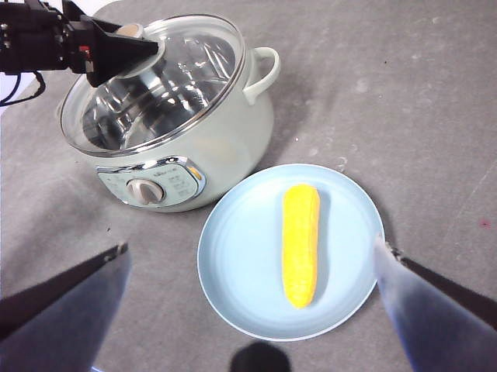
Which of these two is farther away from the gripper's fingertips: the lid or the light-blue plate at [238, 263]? lid
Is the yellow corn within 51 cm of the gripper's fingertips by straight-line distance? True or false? true
